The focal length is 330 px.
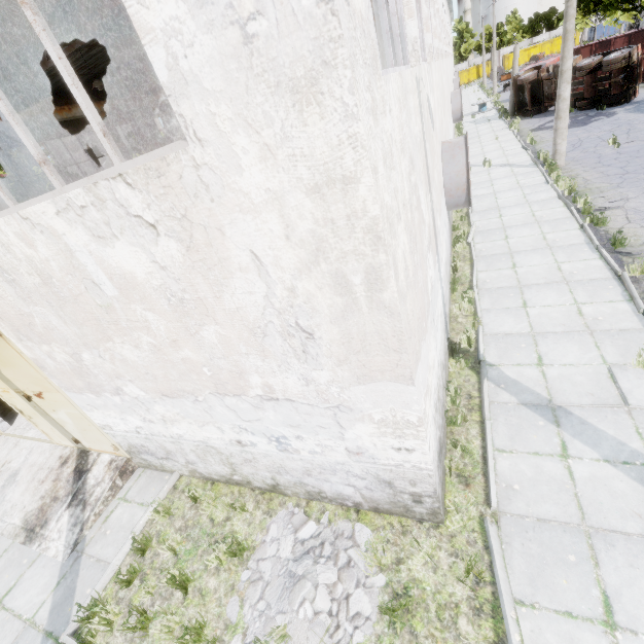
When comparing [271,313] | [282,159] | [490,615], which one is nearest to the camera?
[282,159]

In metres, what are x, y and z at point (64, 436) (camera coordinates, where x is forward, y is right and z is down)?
(7.73, -6.07, 2.70)

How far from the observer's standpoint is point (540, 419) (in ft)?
18.3

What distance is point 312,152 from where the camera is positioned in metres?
2.21

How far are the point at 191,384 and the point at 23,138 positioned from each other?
312cm

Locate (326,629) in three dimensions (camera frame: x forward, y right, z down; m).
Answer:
(4.08, 0.06, 3.81)

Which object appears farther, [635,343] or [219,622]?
[635,343]

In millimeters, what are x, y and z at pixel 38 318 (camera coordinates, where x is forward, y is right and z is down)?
(4717, -4073, -50)

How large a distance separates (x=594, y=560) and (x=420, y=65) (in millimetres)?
7423

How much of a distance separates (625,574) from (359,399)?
371 centimetres

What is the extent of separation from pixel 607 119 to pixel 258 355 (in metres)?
25.1

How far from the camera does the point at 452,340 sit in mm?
7791

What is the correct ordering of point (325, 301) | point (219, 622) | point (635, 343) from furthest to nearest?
point (635, 343) > point (219, 622) > point (325, 301)

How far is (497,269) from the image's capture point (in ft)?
31.7

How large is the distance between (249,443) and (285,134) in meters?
4.34

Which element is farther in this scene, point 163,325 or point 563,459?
point 563,459

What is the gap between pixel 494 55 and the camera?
3685 centimetres

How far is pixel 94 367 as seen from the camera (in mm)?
5121

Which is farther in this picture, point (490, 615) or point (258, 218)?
point (490, 615)

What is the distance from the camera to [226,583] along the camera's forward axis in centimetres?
495

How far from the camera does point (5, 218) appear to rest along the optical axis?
3601 millimetres

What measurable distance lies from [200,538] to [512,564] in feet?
15.7

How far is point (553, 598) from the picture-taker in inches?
150
